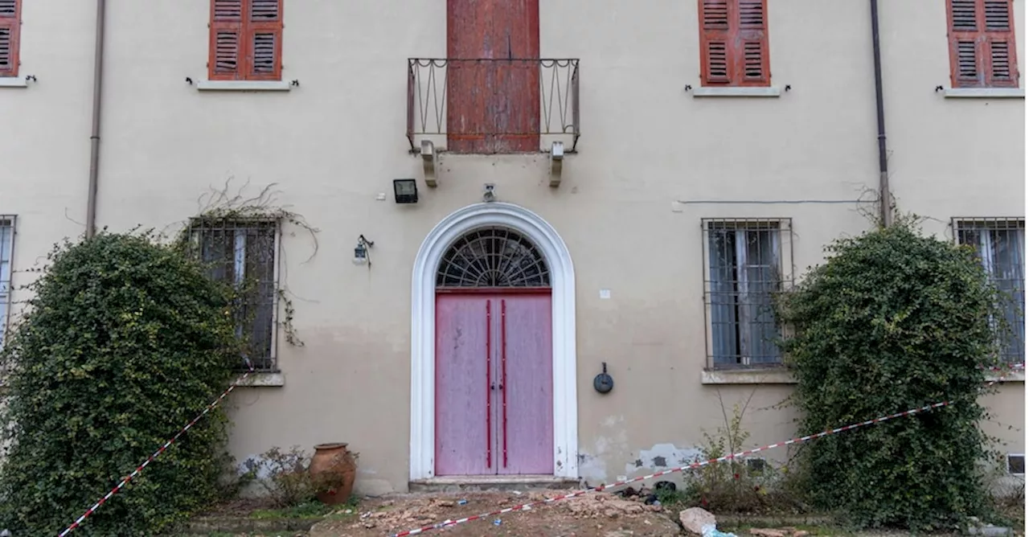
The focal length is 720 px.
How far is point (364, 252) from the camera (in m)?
7.75
